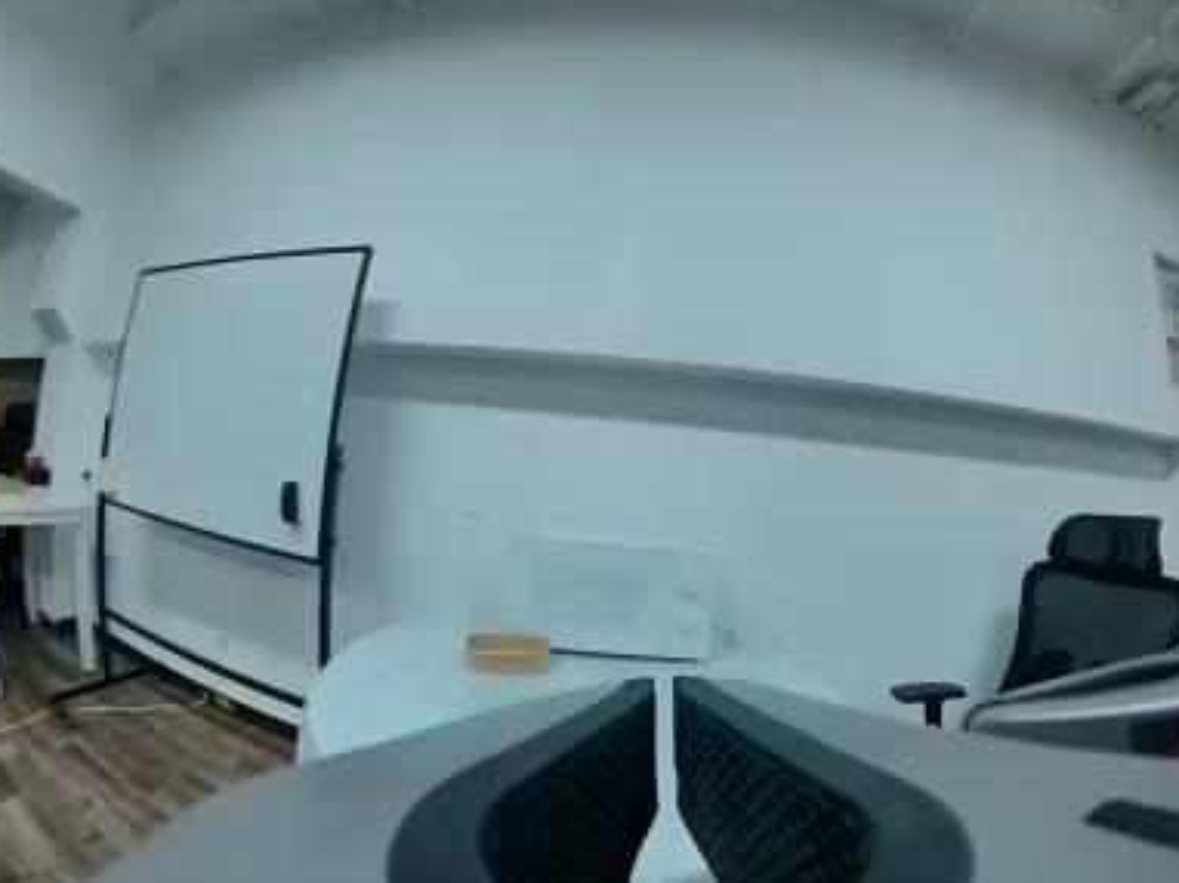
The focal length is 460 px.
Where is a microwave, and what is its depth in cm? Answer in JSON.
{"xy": [612, 591], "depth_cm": 97.4}
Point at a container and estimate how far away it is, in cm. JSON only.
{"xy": [507, 649], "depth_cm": 85.7}
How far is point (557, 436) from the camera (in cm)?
140.6
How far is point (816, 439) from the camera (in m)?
1.383
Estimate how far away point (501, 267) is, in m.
1.292
